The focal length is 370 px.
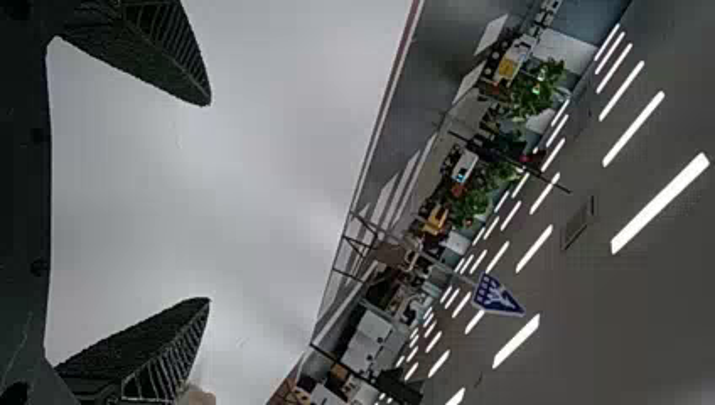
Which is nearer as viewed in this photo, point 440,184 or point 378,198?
point 378,198

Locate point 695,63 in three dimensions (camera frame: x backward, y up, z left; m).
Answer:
(-4.647, 1.766, -4.332)

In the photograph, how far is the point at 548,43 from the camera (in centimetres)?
947.8

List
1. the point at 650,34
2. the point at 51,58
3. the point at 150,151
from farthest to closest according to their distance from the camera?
the point at 650,34 > the point at 150,151 > the point at 51,58

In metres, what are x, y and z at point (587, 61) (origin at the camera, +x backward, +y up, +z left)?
(-9.418, 3.631, -5.985)

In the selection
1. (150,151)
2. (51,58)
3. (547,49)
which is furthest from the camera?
(547,49)

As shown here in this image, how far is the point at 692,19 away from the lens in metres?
5.536

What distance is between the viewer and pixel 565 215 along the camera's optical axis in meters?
6.178

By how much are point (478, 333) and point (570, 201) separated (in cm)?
292.1

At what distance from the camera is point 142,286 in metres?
0.281

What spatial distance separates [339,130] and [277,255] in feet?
0.622

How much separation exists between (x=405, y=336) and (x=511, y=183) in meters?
5.001

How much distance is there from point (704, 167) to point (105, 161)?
14.110 feet

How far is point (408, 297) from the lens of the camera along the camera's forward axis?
31.600 feet

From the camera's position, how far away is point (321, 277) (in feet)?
2.631

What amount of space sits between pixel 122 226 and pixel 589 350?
4.397m

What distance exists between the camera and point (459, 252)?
1023.9 centimetres

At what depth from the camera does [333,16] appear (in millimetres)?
326

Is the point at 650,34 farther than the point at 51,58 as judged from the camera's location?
Yes

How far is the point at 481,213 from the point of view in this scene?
9916 mm

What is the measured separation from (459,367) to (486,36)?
5904 millimetres

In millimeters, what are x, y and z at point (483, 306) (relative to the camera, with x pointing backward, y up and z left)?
(-3397, -983, -1169)

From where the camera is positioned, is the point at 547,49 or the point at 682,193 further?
the point at 547,49
